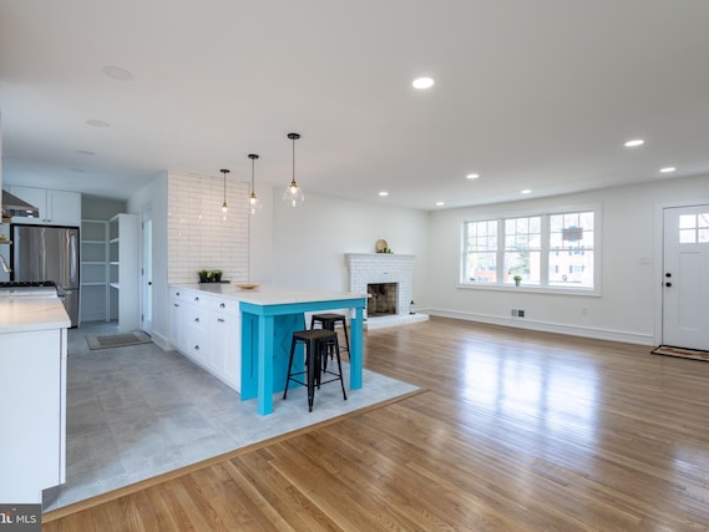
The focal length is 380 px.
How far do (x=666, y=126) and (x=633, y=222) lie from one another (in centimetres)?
301

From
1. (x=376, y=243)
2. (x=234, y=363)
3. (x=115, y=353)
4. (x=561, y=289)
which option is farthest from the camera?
(x=376, y=243)

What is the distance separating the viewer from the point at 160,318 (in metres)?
5.37

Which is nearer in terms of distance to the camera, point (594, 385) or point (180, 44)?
point (180, 44)

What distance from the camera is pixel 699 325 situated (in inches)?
208

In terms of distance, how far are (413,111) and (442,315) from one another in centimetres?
617

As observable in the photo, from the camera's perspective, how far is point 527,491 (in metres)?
2.06

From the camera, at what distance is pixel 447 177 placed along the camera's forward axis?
542 cm

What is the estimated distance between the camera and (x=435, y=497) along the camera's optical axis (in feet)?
6.55

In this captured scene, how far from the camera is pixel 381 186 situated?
6114 millimetres

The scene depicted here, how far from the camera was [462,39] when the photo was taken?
207 centimetres

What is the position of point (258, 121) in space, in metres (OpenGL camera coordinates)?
(-0.83, 1.26, -3.30)

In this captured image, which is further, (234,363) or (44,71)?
(234,363)

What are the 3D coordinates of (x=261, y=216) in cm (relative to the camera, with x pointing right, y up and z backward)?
(-146, 78, -594)

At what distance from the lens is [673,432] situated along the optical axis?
9.10ft

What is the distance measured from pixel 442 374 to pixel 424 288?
4835 mm

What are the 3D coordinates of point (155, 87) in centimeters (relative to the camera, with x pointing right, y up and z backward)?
(-141, 126, -269)

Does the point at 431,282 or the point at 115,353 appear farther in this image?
the point at 431,282

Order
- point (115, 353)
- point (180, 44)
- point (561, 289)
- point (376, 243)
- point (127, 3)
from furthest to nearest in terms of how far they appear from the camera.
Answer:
point (376, 243) → point (561, 289) → point (115, 353) → point (180, 44) → point (127, 3)

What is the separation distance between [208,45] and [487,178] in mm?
4276

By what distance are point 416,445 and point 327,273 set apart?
4823mm

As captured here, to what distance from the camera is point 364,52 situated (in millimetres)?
2211

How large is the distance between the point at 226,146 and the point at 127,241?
349cm
